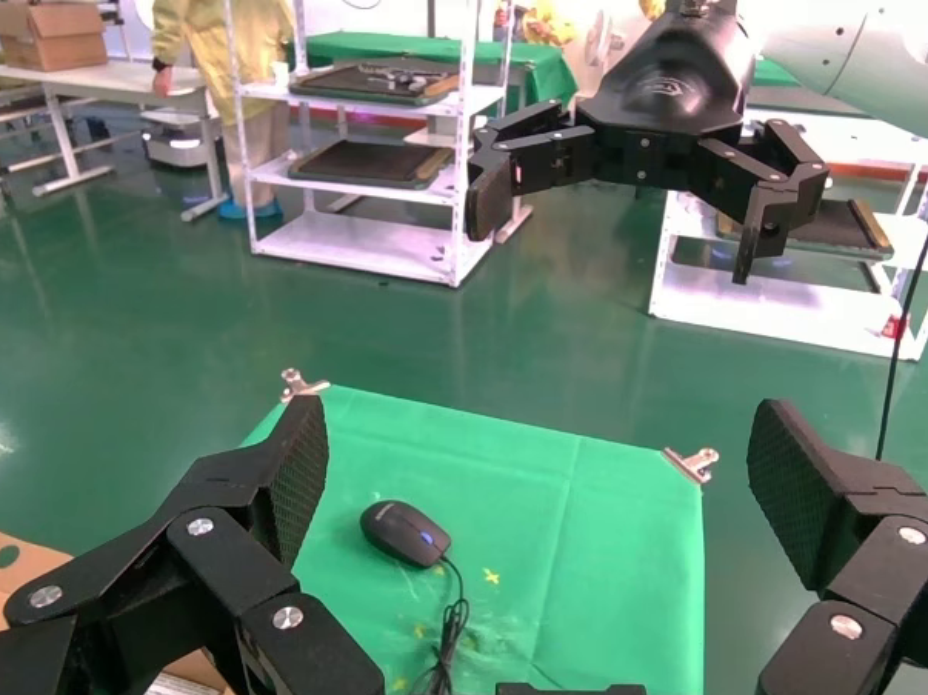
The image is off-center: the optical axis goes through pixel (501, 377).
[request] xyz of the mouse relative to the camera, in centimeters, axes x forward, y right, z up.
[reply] (71.5, -10.6, -16.8)
